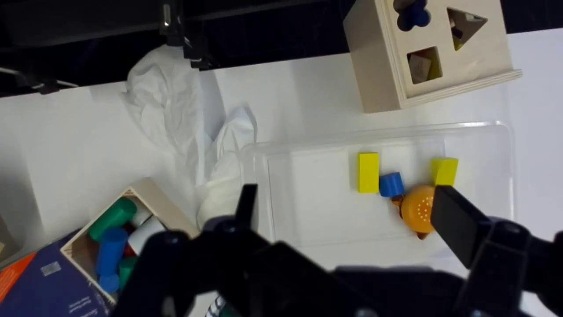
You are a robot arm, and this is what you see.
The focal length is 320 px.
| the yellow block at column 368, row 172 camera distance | 48.1 centimeters. |
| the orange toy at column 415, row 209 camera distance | 46.7 centimeters. |
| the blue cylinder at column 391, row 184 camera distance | 47.4 centimeters. |
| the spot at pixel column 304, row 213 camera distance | 50.2 centimeters. |
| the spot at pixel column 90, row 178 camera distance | 48.1 centimeters. |
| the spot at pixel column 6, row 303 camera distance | 43.8 centimeters. |
